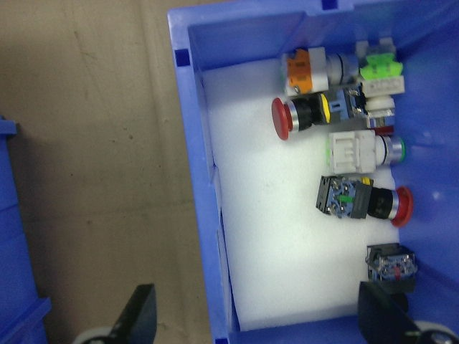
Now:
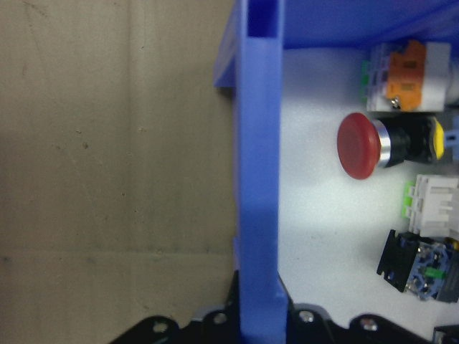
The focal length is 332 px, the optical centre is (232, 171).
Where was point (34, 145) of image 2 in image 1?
[98, 142]
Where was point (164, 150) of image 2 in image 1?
[182, 131]
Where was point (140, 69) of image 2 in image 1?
[158, 81]
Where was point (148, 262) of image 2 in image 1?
[183, 211]
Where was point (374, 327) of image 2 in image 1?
on the gripper
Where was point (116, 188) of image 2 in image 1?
[154, 162]
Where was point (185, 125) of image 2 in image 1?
hidden
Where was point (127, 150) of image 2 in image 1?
[157, 135]
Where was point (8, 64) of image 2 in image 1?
[76, 93]
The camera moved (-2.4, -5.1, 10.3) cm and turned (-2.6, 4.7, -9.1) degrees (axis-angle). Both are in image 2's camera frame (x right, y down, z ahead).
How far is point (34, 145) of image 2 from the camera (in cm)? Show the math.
Match in image 1: (98, 142)
Lens distortion: small
Without the rotation = (98, 142) rotated by (2.6, -4.7, 9.1) degrees = (72, 101)
Parallax in y = 101 - 145 = -44 px
Pixels from centre = 101 - 171 = -70 px
Depth = (focal length * move down - pixels from centre * move ahead) / parallax = (332 * (-5.1) - (-70) * 10.3) / (-44) = (-1693.2 - (-721)) / (-44) = -972.2 / (-44) = 22.1 cm
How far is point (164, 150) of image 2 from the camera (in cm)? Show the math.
Match in image 1: (182, 131)
Lens distortion: small
Without the rotation = (182, 131) rotated by (2.6, -4.7, 9.1) degrees = (162, 105)
Parallax in y = 105 - 150 = -45 px
Pixels from centre = 105 - 171 = -66 px
Depth = (focal length * move down - pixels from centre * move ahead) / parallax = (332 * (-5.1) - (-66) * 10.3) / (-45) = (-1693.2 - (-679.8)) / (-45) = -1013.4 / (-45) = 22.5 cm
